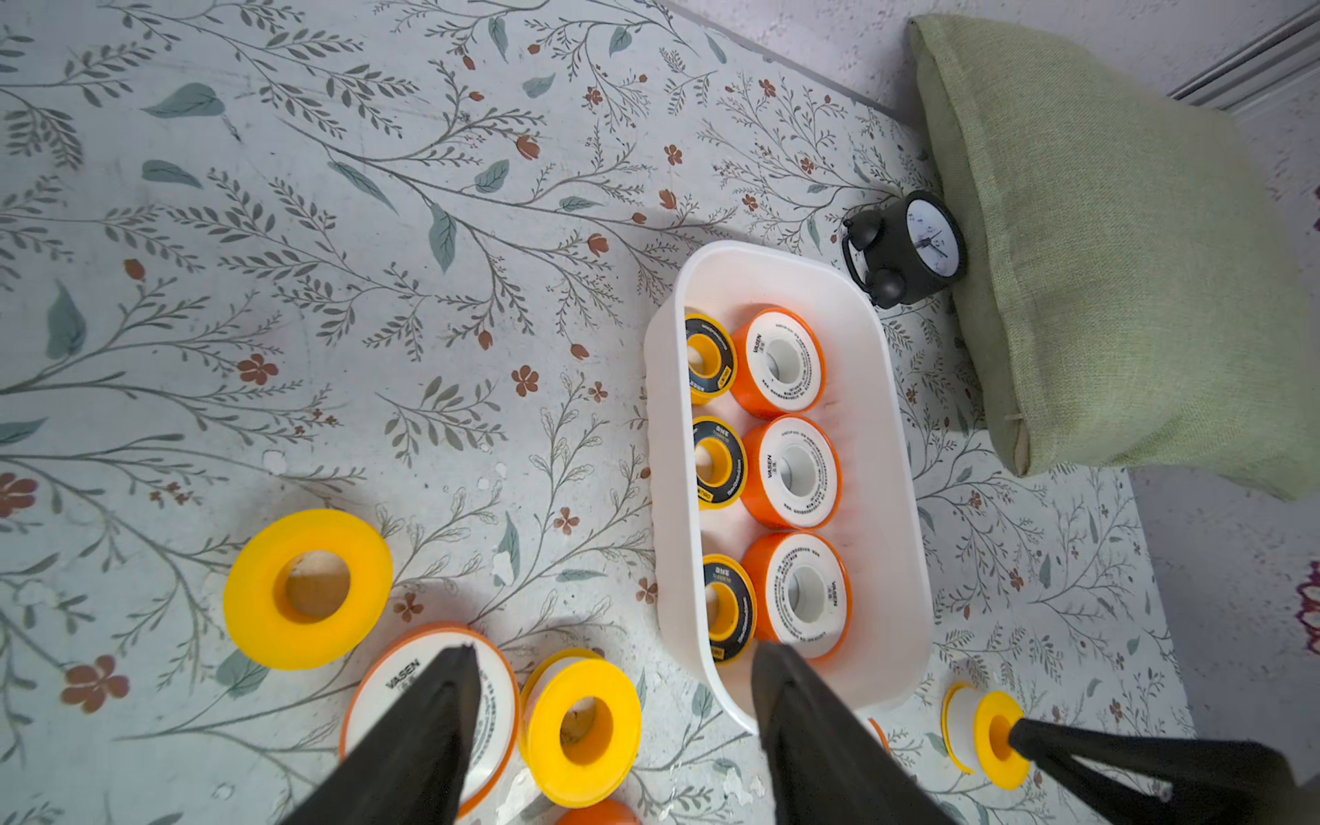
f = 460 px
i need the depth for the all-yellow spool located at (x=286, y=640)
Give it in centimeters. Reply in plain English.
18.3 centimetres or so.

With the gripper opened to 4 centimetres, will the all-yellow spool located at (x=286, y=640) fit between the fingers? Yes or no?
no

